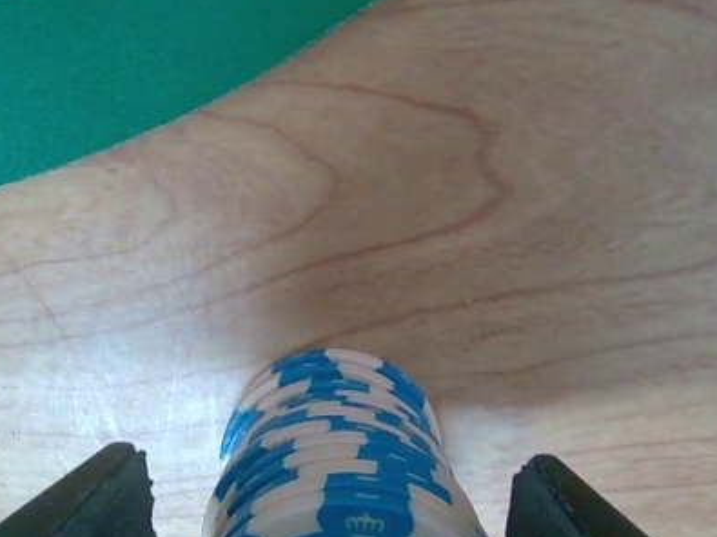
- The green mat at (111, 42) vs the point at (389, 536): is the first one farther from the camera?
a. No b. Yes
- b. Yes
